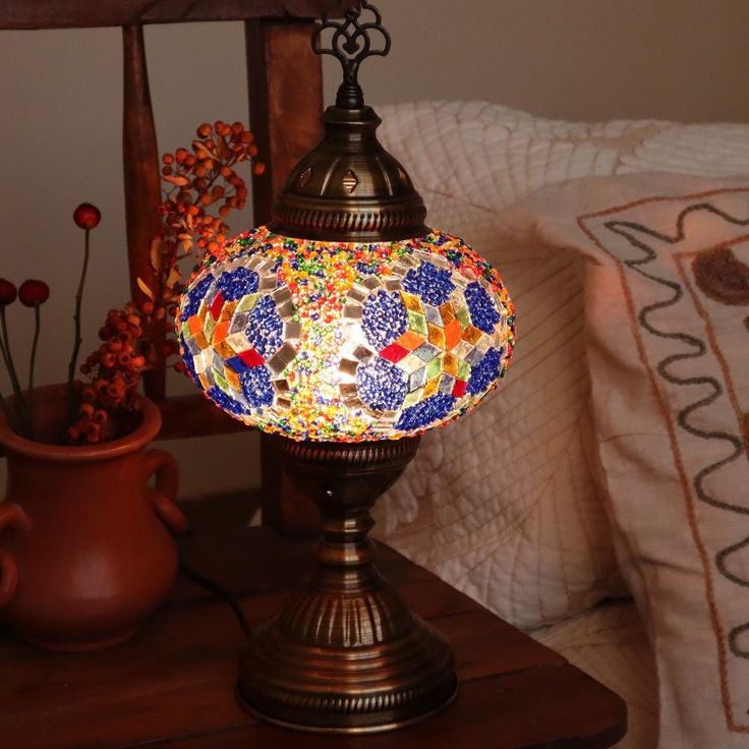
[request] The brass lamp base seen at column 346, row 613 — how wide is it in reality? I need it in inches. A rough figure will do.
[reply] ~4 inches
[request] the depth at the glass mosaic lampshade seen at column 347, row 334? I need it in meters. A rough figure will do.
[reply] ~0.93 meters
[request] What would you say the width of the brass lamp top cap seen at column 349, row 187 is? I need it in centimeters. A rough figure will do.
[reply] ~7 centimeters
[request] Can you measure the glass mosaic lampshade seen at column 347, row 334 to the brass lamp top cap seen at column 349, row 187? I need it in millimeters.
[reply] ~80 millimeters
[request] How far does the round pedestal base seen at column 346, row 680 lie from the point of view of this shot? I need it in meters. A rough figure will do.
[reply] ~1.02 meters
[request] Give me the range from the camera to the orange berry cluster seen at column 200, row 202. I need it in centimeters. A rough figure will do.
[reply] ~109 centimeters
